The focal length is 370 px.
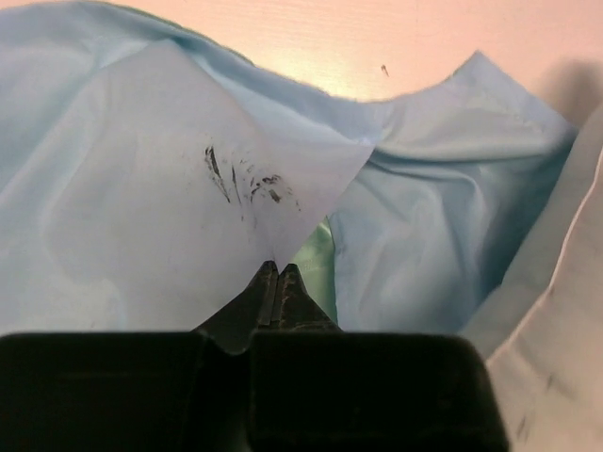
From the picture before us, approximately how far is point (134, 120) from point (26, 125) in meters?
0.087

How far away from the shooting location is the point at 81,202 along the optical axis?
0.321 metres

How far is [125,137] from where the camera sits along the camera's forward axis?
0.311 metres

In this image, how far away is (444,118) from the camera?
31.6cm

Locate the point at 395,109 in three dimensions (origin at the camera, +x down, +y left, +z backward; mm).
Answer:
(-102, -86, -314)

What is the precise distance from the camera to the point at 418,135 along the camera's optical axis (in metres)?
0.313

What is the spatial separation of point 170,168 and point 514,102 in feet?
0.996

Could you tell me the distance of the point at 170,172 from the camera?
318 mm

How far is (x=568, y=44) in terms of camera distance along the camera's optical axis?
0.314m

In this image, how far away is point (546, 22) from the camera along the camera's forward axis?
310mm

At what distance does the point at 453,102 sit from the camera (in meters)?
0.317

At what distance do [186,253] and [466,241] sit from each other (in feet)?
0.823

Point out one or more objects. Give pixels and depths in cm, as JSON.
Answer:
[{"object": "blue cloth", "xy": [170, 207], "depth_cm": 32.4}]

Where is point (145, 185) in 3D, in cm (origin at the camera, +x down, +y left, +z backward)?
(-3.9, 13.0, -32.1)

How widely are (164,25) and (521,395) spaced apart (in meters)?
0.404
